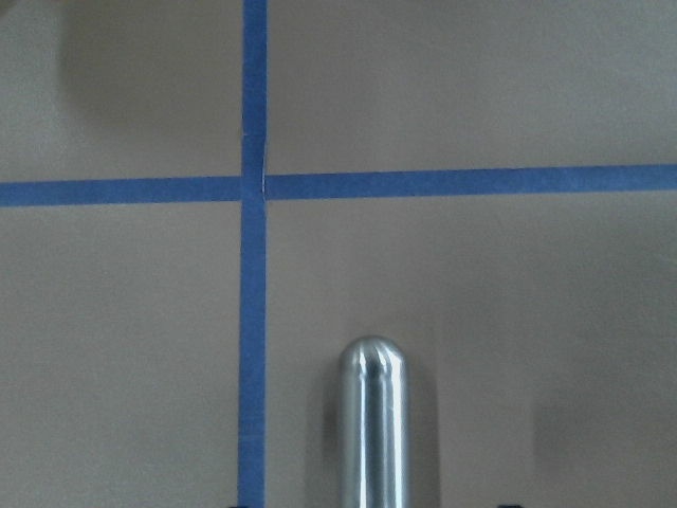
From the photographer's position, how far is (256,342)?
0.185 m

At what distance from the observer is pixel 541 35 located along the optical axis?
191 millimetres

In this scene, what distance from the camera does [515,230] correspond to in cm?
18.4

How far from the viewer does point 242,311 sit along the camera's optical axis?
0.186 metres

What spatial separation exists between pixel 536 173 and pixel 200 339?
0.465 ft

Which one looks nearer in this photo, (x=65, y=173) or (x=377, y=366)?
(x=377, y=366)

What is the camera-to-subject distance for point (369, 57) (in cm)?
19.4

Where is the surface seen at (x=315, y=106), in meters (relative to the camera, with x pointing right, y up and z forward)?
(-0.009, 0.059, 0.193)

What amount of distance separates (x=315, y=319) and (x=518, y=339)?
0.246 feet

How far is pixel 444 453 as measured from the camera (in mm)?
177

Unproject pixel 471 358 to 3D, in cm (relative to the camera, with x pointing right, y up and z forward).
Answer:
(4.8, -3.7, 18.0)

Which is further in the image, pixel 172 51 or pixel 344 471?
pixel 172 51

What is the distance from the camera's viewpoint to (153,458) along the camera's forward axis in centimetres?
18.3

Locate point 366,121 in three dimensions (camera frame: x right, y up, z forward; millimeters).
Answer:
(11, 53, 191)

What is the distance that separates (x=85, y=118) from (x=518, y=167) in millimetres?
172

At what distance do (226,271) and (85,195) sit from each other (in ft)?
0.214

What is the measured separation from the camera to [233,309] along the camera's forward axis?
0.187m

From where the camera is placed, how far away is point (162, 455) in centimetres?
18.3

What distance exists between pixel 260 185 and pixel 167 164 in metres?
0.038

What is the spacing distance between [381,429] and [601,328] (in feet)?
0.288
